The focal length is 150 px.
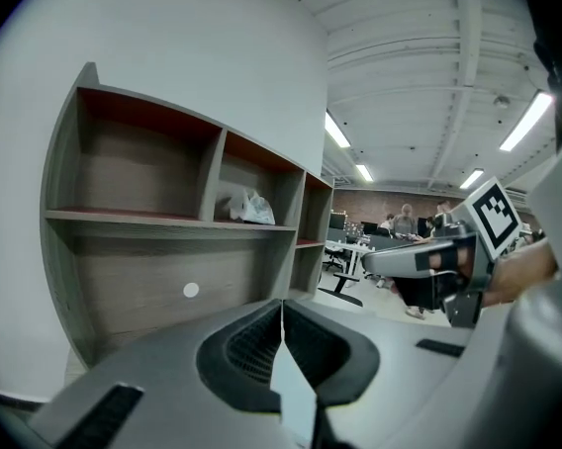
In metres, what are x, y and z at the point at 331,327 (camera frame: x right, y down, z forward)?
(0.025, 0.049, 0.061)

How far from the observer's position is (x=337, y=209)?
194.47 inches

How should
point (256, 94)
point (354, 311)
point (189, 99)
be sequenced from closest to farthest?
point (189, 99), point (256, 94), point (354, 311)

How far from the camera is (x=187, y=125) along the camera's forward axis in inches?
10.07

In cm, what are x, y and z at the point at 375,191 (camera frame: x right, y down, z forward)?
(307.8, -108.9, 438.6)

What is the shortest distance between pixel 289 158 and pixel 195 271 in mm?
452

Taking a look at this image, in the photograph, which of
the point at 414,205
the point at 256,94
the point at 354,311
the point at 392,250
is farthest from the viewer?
the point at 414,205

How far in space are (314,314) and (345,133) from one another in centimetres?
337.4

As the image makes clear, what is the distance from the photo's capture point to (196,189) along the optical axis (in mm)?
355

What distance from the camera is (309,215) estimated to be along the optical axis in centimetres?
78.1

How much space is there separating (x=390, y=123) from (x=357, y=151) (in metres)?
1.246

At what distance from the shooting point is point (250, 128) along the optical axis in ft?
1.536

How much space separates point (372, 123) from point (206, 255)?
307.8 centimetres

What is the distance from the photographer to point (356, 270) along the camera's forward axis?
2.939m

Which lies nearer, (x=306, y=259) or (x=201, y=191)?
(x=201, y=191)

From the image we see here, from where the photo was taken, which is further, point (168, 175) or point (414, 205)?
point (414, 205)

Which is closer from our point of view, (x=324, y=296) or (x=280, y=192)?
(x=280, y=192)

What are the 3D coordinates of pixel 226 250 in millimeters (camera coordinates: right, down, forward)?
(-183, 88, 475)

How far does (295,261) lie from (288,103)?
77.9 cm

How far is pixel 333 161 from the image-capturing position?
12.671ft

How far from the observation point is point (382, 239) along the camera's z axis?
218.1cm

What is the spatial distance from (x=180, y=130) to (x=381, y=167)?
15.484 feet

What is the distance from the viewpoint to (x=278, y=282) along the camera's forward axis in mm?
561
